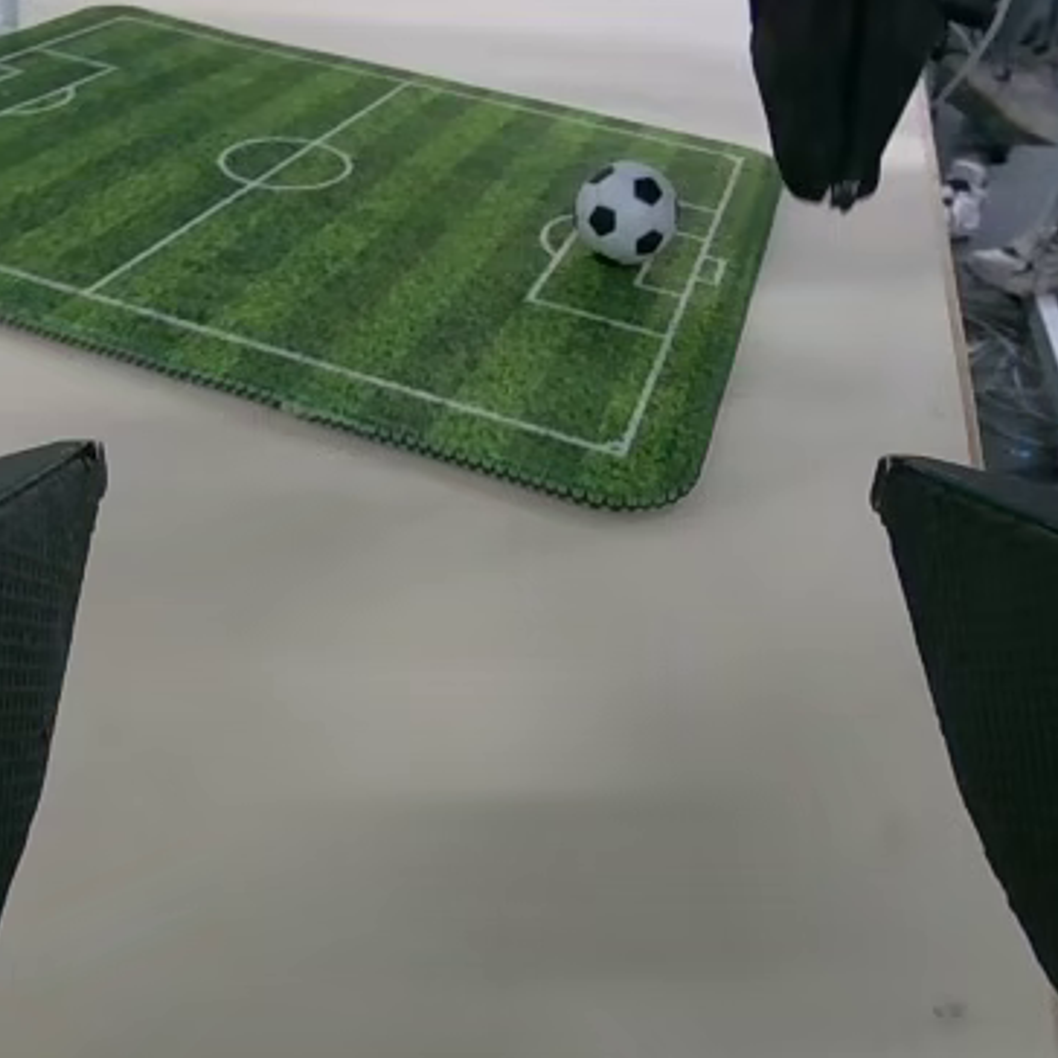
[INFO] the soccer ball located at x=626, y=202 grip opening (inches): 0.9
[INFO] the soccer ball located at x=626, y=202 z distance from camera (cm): 25.1
